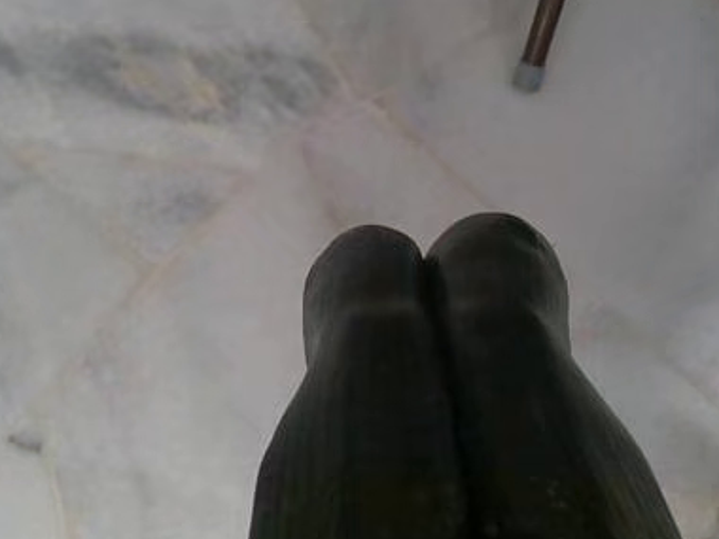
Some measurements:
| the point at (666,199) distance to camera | 60.4 cm. |
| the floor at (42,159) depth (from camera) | 66.5 cm. |
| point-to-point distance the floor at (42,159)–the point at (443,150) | 34.5 cm. |
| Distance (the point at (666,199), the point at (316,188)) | 28.1 cm. |
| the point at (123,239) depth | 65.7 cm. |
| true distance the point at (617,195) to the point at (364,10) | 26.4 cm. |
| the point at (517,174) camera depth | 61.4 cm. |
